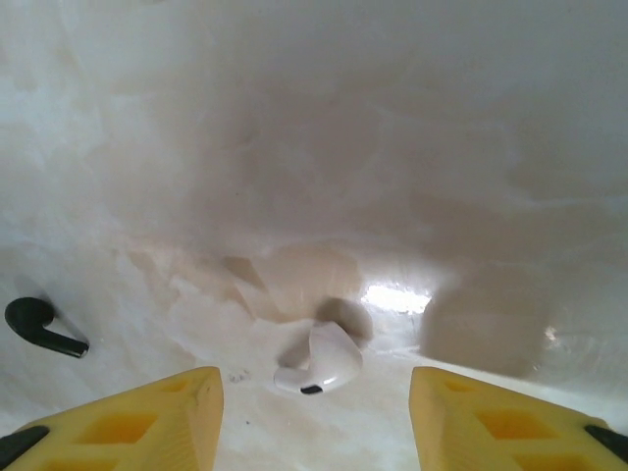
Compared with the jaws, the black earbud at (39, 327) is further to the left in the image.
The black earbud at (39, 327) is placed, relative to the white earbud at (319, 358), to the left in this shot.
